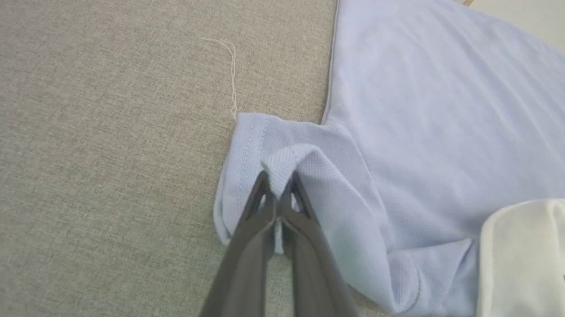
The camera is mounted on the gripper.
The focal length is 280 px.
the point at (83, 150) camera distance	0.140 m
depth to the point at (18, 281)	0.113 m
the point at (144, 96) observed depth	0.162 m
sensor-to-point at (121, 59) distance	0.169 m
